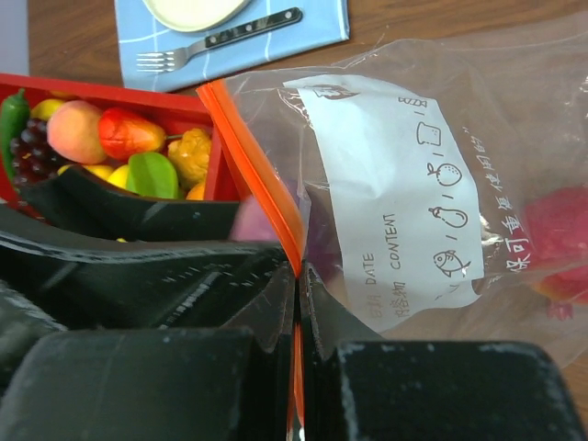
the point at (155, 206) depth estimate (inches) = 8
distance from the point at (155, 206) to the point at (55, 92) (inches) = 13
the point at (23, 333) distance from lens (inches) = 4
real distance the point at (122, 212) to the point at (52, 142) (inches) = 12
